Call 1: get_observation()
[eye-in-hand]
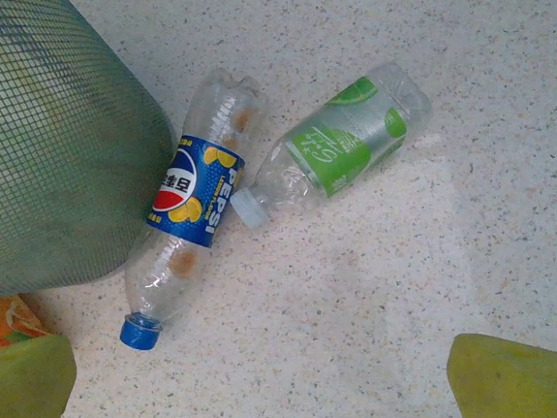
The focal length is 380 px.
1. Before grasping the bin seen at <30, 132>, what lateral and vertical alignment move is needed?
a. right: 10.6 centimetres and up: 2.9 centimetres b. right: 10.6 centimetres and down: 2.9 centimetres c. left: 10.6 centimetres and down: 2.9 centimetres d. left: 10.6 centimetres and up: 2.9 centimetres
d
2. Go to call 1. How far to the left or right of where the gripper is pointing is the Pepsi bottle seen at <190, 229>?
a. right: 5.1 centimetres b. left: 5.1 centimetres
b
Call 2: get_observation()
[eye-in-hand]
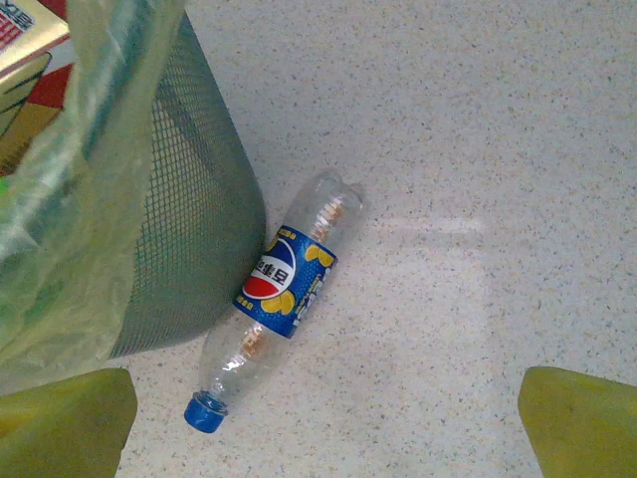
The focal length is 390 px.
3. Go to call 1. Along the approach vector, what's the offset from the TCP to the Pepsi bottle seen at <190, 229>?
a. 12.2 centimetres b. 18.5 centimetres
b
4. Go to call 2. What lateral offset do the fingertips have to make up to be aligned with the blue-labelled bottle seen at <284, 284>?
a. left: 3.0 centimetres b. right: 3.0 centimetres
a
